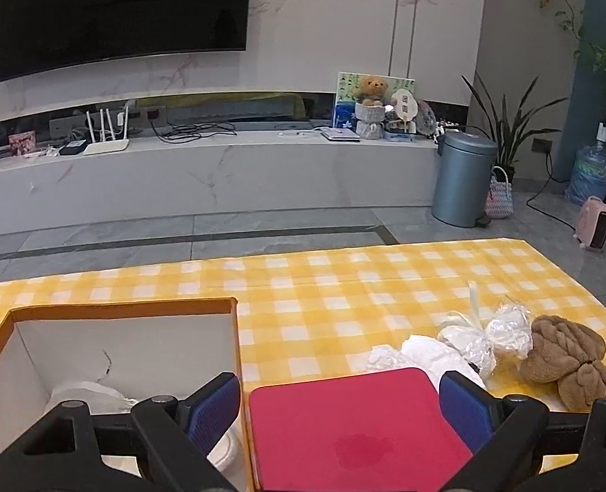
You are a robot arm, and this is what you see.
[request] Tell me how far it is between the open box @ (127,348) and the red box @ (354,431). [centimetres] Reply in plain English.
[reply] The vector from the open box @ (127,348) to the red box @ (354,431) has a length of 22.2 centimetres.
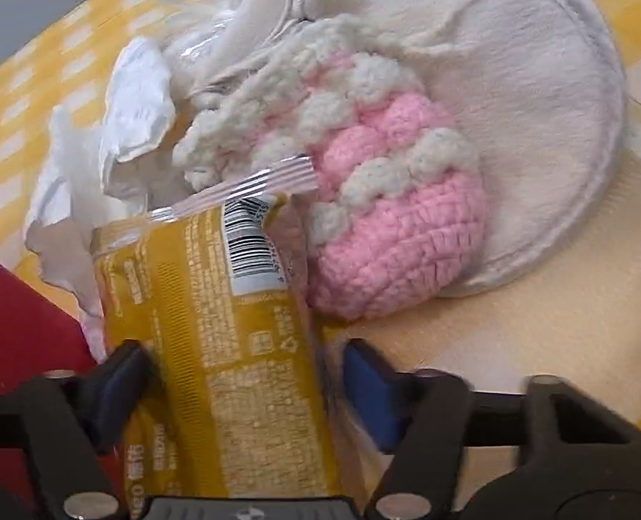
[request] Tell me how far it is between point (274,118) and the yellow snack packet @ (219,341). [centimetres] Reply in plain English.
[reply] The vector from point (274,118) to the yellow snack packet @ (219,341) has a length of 7.8 centimetres.
